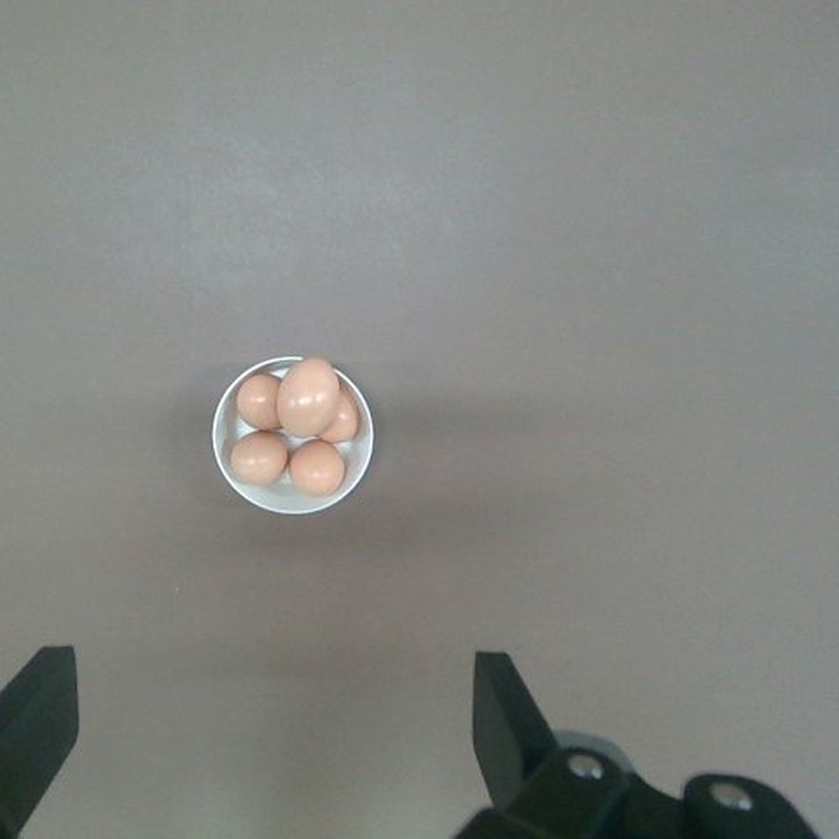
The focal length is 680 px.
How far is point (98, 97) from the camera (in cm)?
50.2
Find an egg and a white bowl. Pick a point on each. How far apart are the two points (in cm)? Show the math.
Egg: pixel (308, 392), depth ~ 48.4 cm
White bowl: pixel (280, 497), depth ~ 51.9 cm
Offset in the image plane ~ 8.2 cm
Depth offset = 51.9 - 48.4 = 3.5 cm
Total distance = sqrt(offset in the image plane**2 + depth offset**2) = sqrt(8.2**2 + 3.5**2) = 8.9 cm
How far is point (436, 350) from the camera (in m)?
0.537
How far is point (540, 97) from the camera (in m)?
0.502
